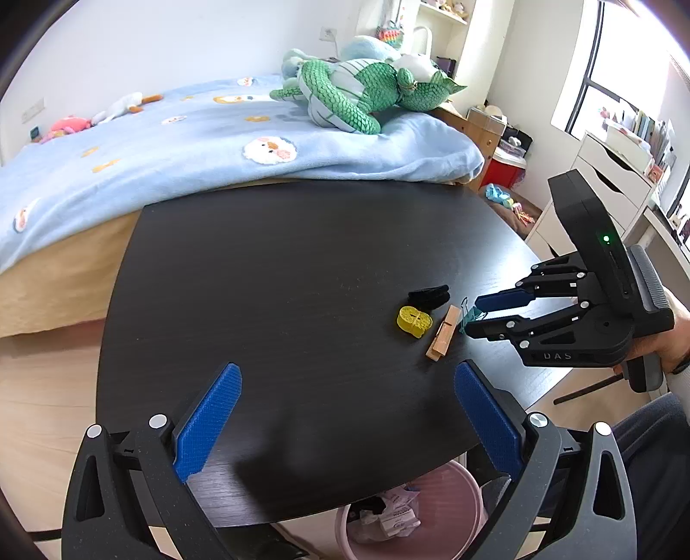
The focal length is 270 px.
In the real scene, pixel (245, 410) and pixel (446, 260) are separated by 26.8 centimeters, point to point.
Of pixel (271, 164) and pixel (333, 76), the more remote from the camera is pixel (333, 76).
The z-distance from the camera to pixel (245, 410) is 16.3 centimeters.
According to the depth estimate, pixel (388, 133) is 46.1 centimeters from the camera.
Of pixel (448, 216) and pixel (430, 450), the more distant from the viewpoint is pixel (448, 216).
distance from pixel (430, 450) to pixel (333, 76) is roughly 60.5 centimeters
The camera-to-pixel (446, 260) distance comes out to 30.6 centimeters.
